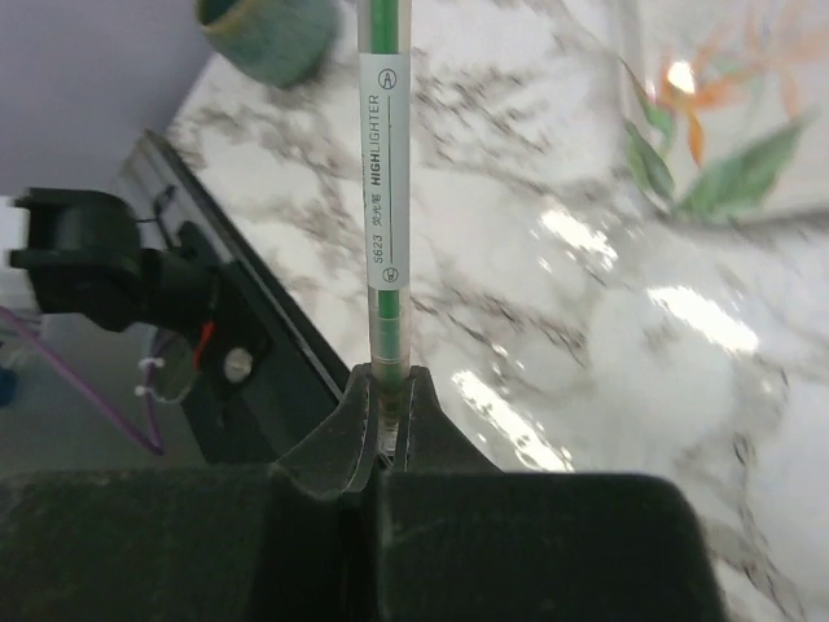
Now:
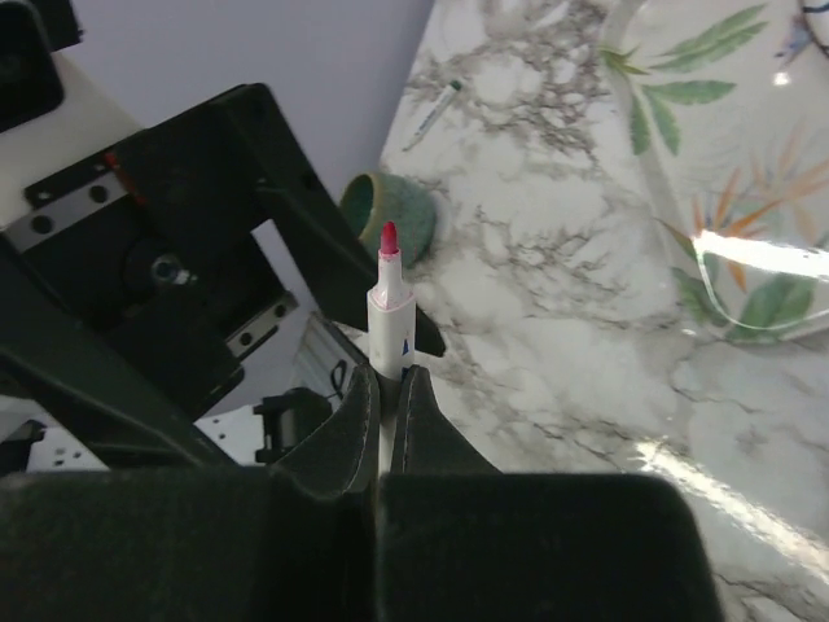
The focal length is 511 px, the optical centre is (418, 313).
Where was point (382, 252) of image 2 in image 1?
moved
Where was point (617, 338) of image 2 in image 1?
[530, 203]
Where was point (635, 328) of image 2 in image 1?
[555, 194]
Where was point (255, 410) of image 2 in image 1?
[17, 202]
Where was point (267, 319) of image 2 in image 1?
moved
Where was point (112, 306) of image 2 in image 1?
out of view
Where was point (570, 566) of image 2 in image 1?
on the gripper
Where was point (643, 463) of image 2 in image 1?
[527, 349]
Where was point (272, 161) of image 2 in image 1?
moved
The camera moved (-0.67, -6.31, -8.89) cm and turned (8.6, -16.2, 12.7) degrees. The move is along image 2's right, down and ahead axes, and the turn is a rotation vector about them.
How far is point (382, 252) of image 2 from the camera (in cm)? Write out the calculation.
Same point in image 1: it moved, so can't triangulate
Depth ≈ 12.6 cm
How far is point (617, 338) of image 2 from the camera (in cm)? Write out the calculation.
Same point in image 1: (530, 203)
Lens distortion: small
With the camera's turn undone = (530, 203) rotated by (-8.6, 16.2, -12.7) degrees = (668, 234)
Disparity in y = 234 − 338 = -104 px
Pixels from centre = 234 − 313 = -79 px
Depth = (focal length × move down − pixels from centre × move ahead) / disparity = (511 × (-6.31) − (-79) × (-8.89)) / (-104) = (-3224.41 − 702.31) / (-104) = -3926.72 / (-104) = 37.8 cm
